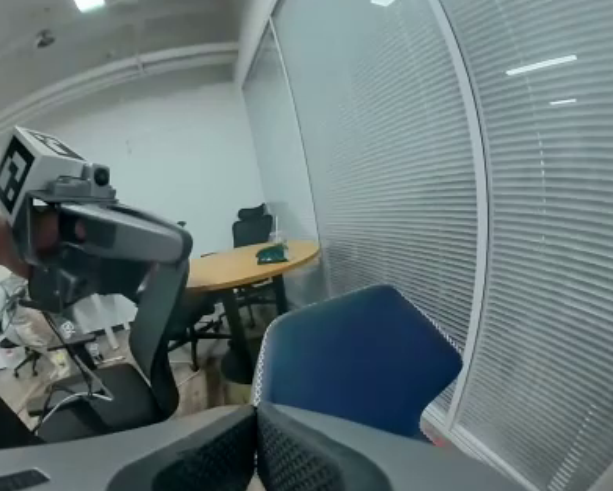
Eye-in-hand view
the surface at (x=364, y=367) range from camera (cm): 41.1
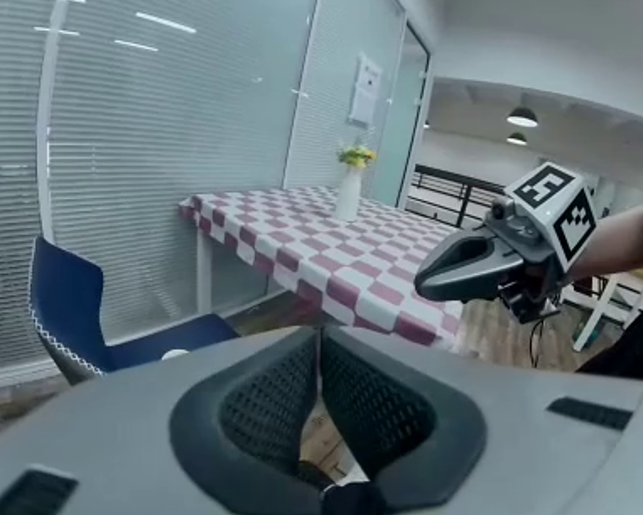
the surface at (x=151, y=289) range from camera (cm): 105.6
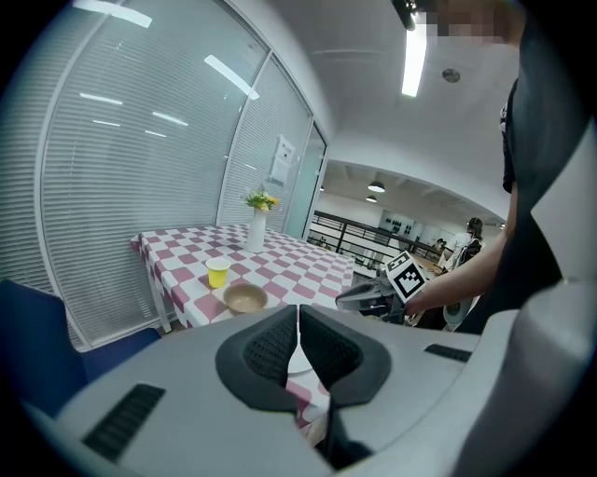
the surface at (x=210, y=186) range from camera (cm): 88.1
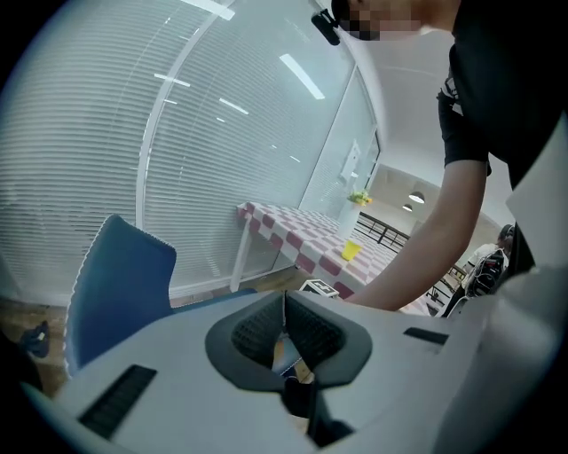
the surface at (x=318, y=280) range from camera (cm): 31.5
